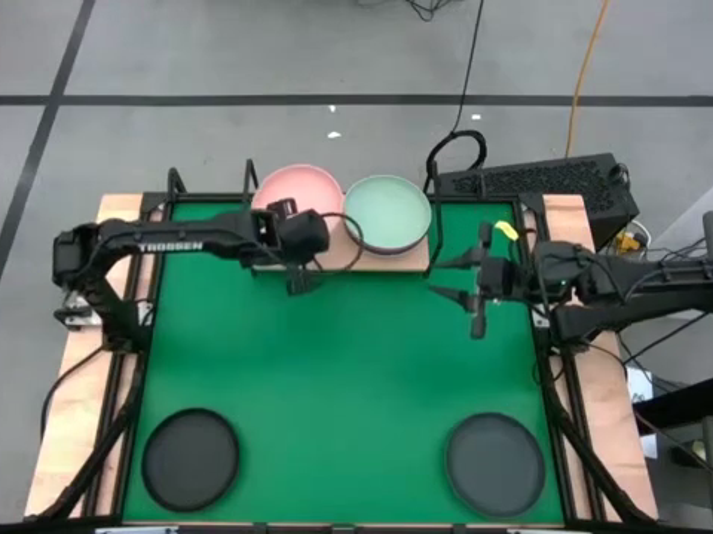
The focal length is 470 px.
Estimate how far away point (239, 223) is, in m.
0.727
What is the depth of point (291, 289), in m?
0.890
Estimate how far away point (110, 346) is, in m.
0.933
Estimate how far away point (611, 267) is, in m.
0.690
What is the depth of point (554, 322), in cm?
92.6
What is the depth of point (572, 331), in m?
0.892
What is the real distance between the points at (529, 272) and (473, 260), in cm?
8.3
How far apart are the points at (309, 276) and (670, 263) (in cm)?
57.5
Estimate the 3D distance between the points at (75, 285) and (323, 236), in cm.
37.6
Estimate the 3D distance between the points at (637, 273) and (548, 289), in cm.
14.7
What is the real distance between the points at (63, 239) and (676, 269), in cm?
90.3
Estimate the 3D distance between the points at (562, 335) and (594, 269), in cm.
25.9
